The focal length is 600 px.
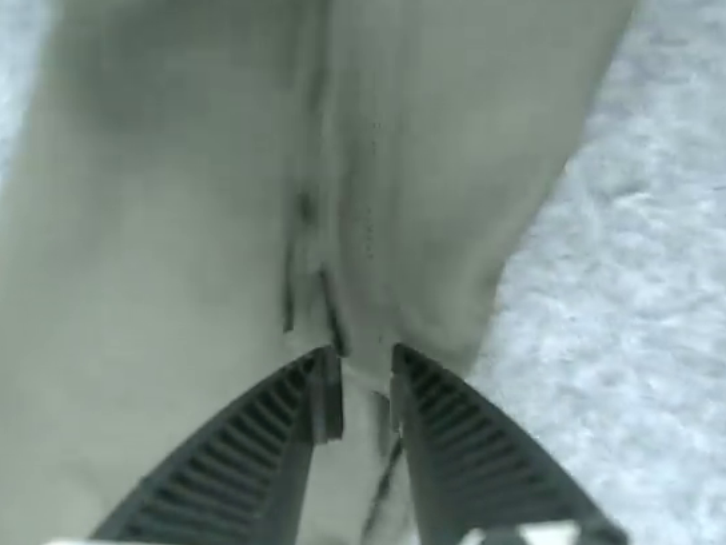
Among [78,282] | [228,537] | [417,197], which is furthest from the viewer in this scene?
[78,282]

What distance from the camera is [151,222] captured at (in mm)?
164

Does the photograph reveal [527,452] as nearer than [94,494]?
Yes

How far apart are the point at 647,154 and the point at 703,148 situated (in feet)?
0.049

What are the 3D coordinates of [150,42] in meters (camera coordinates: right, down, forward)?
(-0.059, -0.064, 0.168)

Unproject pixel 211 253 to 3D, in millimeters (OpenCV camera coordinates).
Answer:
(-41, -5, 165)

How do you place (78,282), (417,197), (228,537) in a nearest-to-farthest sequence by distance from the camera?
(228,537)
(417,197)
(78,282)

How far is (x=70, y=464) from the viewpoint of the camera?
0.602ft

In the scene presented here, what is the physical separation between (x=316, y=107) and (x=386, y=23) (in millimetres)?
29

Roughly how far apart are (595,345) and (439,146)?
0.278ft

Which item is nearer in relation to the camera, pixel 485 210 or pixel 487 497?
pixel 487 497

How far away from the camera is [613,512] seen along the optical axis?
0.658 ft

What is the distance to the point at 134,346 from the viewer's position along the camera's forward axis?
0.566 feet

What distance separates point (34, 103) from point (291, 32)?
0.256ft

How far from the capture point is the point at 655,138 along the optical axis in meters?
0.166

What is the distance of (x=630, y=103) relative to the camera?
164mm

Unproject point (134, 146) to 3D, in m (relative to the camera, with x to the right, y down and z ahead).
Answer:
(-0.066, -0.037, 0.177)

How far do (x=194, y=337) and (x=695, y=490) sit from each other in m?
0.167

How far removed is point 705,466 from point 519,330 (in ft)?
0.252

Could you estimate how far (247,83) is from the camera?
16.9 centimetres

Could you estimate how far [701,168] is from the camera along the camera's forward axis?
16.7 cm

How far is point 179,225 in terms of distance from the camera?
16.4 centimetres
